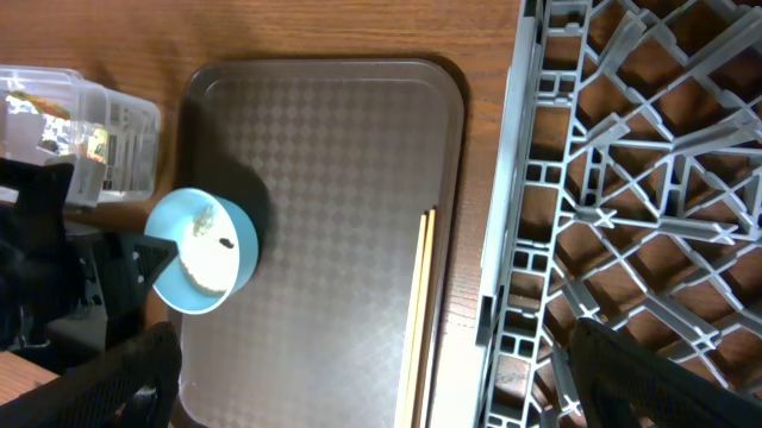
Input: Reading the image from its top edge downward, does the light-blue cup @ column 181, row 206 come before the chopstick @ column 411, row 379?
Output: yes
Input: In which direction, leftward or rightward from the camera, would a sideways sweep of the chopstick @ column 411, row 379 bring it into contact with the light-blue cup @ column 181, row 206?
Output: leftward
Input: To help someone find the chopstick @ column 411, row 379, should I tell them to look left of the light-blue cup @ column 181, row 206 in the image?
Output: no
